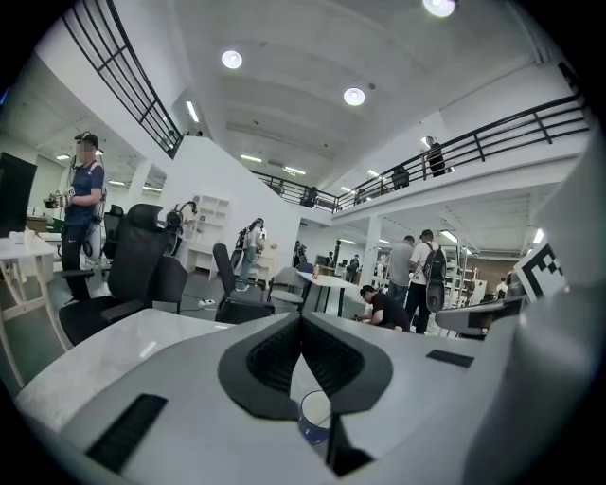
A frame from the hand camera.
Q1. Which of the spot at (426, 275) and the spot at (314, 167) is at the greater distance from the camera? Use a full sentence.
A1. Comparing how far the spot at (426, 275) and the spot at (314, 167) are from the camera, the farther is the spot at (314, 167).

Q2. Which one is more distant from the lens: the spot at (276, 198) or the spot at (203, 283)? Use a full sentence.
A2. Of the spot at (276, 198) and the spot at (203, 283), the one sitting further away is the spot at (276, 198).

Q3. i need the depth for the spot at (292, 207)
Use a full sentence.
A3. Along the camera's viewing axis, the spot at (292, 207) is 3.4 m out.

